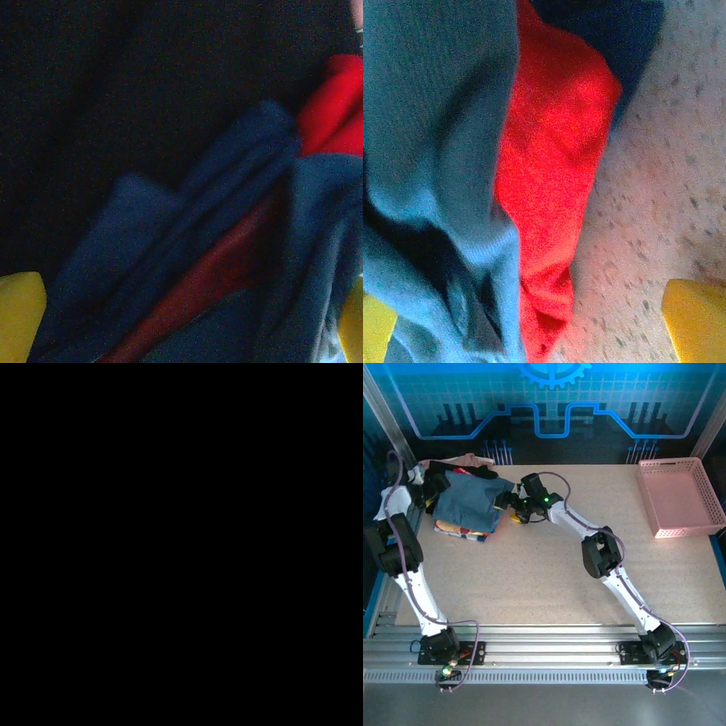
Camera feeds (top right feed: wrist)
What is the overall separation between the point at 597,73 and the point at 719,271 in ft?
0.22

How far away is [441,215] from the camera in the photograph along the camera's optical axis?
0.06 meters

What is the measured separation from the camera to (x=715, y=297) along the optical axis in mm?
78

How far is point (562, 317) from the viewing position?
14.1 centimetres

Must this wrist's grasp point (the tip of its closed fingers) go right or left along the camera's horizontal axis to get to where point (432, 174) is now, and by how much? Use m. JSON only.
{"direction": "left", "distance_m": 0.019}

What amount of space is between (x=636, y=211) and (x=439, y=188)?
0.08 metres

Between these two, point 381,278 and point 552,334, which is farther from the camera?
point 552,334

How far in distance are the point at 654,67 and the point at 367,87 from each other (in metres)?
0.09

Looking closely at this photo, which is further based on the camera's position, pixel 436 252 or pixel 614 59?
pixel 614 59

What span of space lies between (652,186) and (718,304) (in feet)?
0.14

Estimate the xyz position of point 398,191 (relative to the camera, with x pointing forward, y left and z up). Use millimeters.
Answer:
(60, 31, -2)

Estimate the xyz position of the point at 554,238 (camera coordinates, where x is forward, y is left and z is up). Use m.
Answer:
(0.098, -0.003, -0.019)

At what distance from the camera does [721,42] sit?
0.08 m

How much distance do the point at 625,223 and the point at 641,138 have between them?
33mm

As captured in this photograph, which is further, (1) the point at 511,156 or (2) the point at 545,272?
(2) the point at 545,272

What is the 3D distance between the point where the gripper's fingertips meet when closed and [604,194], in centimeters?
5.1

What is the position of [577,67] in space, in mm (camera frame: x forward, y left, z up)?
(73, -8, 28)

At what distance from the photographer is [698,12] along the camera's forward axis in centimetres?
8.6

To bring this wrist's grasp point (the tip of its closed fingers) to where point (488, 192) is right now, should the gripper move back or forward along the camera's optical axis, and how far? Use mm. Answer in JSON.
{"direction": "back", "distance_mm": 28}

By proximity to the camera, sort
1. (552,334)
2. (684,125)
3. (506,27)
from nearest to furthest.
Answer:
(506,27) → (684,125) → (552,334)

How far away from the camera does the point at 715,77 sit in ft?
0.28

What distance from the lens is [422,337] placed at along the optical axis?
9.1 cm

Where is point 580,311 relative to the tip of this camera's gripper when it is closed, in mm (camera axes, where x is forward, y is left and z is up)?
(50, -22, -27)

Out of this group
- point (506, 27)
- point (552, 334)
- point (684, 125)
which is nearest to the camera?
point (506, 27)

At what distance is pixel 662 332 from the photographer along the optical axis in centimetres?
10.7

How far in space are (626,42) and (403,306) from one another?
103 mm

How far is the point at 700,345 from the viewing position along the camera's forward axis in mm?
78
